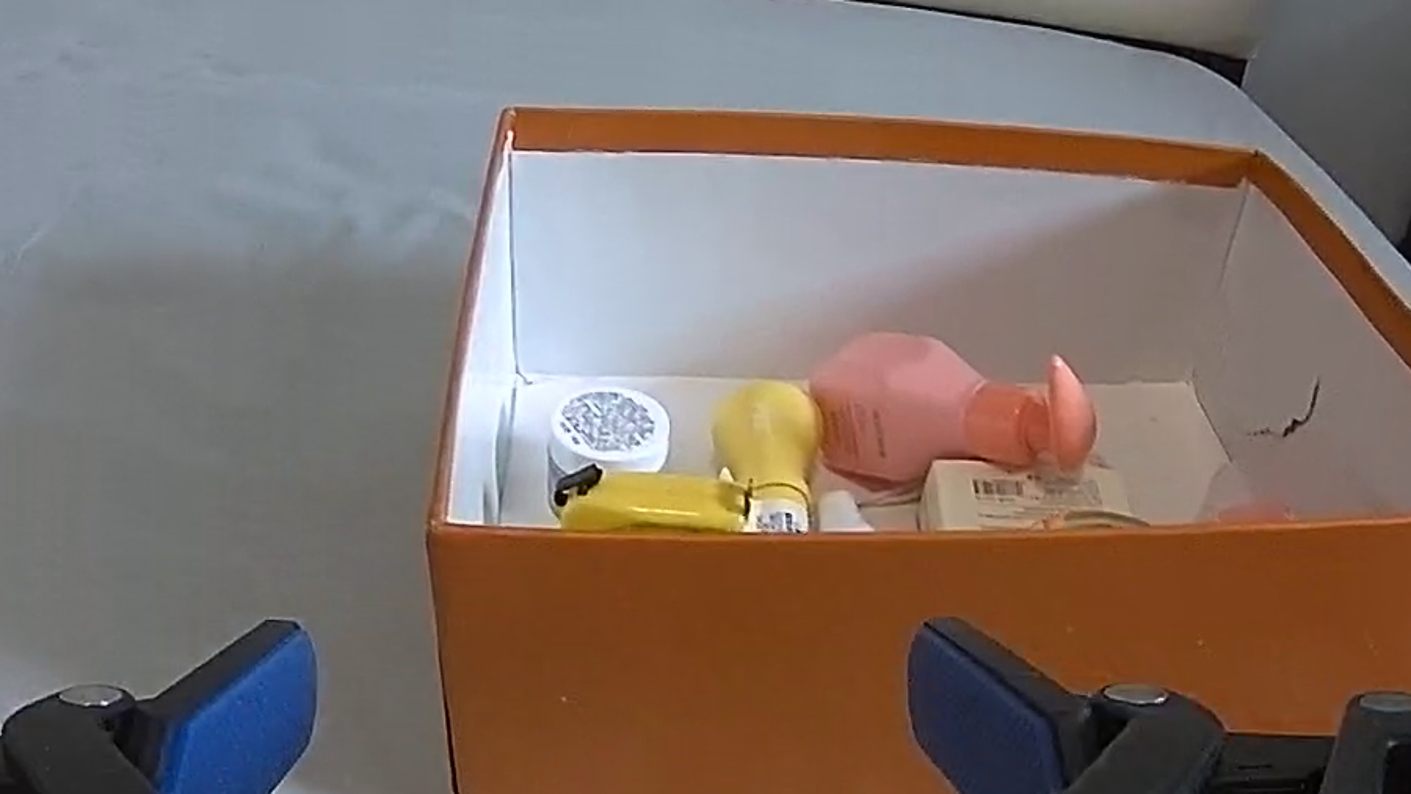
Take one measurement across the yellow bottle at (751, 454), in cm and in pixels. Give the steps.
True size ≈ 3.4 cm
Opposite edges: (715, 452), (815, 458)
Size in the image = √((815 - 715)² + (458 - 452)²) = 100 px
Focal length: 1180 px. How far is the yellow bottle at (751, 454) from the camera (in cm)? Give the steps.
Depth = focal length · true size / size in the image = 1180 · 3.4 / 100 = 40.1 cm
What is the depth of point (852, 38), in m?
0.798
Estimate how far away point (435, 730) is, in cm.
32.5
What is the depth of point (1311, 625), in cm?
24.7
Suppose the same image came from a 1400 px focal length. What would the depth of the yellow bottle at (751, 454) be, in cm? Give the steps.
Depth = focal length · true size / size in the image = 1400 · 3.4 / 100 = 47.6 cm
